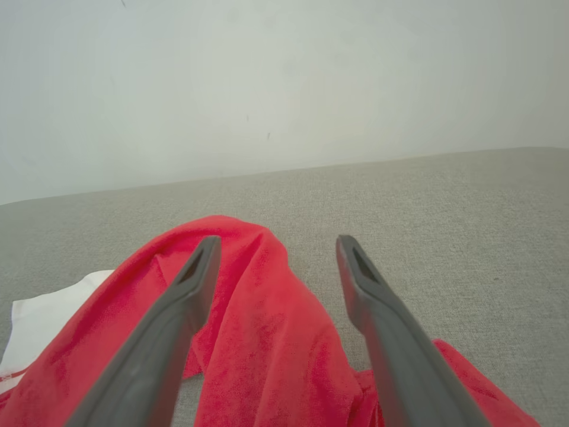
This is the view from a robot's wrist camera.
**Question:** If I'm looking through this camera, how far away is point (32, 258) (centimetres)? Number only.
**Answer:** 33.1

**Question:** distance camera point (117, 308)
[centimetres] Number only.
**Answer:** 19.8

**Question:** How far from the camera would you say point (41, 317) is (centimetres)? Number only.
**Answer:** 25.1

